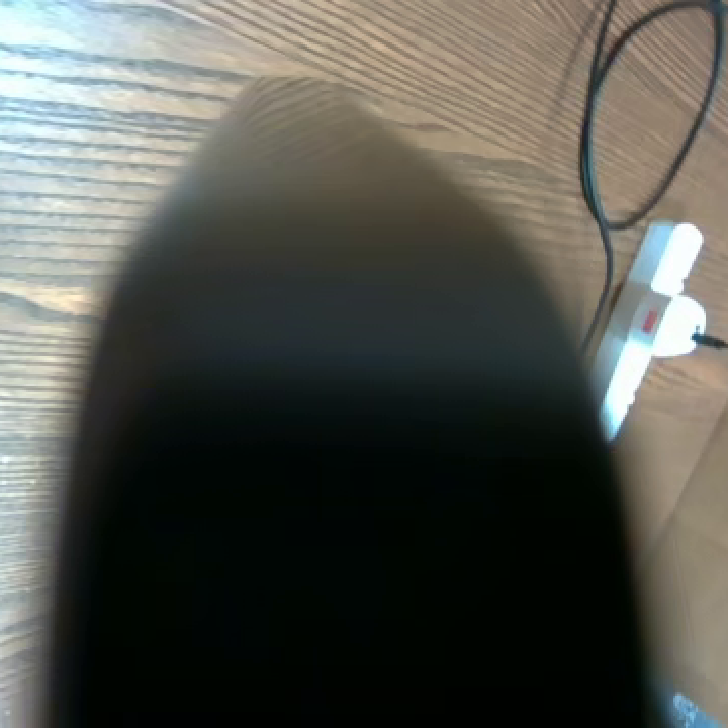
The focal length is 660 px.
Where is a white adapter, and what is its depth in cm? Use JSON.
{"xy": [660, 316], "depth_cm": 53.1}
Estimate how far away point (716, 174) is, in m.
0.588
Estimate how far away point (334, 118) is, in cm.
32.9
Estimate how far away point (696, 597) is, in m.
0.894
